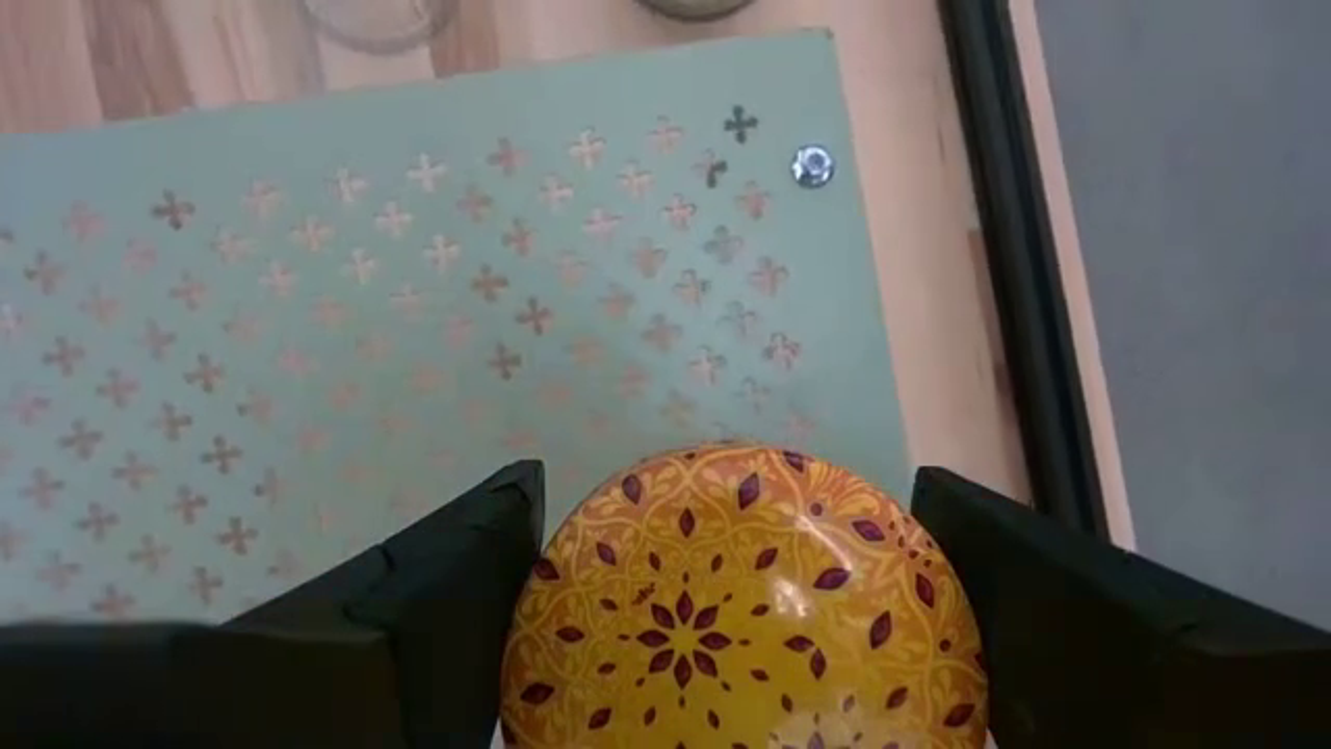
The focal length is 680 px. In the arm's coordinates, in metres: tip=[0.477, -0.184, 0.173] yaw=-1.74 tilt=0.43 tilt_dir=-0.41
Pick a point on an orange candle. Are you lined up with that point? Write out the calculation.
Orange candle: pixel (741, 604)
Going straight down, the gripper lands at: (732, 493)
Offset right in the picture ≈ -0.006 m
Offset up in the picture ≈ -0.009 m
Picture right, in the arm's axes = (cos(yaw), sin(yaw)) = (cos(-1.74), sin(-1.74)) = (-0.168, -0.986)
Picture up, in the arm's axes = (-sin(yaw), cos(yaw)) = (0.986, -0.168)
Move = offset right × picture right + offset up × picture up = -0.006 × (-0.168, -0.986) + (-0.009) × (0.986, -0.168) = (-0.008, 0.007) m
New position = tip + move = (0.477, -0.184) + (-0.008, 0.007) = (0.469, -0.177) m
Distance to move = √((-0.008)² + 0.007²) = 0.011 m
Lined up (within 0.02 m)? 0.011 < 0.02, so yes
